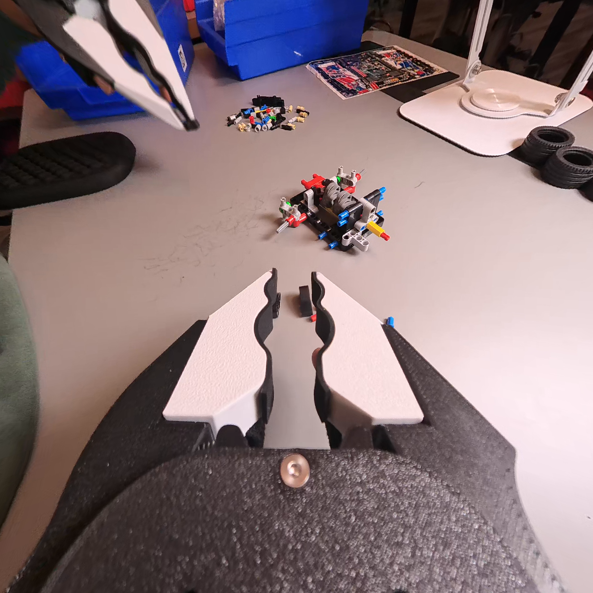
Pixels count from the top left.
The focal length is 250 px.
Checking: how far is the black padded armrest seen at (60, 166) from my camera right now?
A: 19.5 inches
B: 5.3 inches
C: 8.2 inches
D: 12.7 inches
D

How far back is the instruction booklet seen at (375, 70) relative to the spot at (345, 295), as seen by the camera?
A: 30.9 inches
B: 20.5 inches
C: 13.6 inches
C

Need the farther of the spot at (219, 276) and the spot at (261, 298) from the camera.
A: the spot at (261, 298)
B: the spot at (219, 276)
B

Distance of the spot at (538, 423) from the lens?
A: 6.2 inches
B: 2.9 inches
A

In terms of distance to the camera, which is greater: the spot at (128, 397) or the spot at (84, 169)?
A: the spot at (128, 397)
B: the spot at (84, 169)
B

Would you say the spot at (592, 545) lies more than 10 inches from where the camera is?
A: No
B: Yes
A

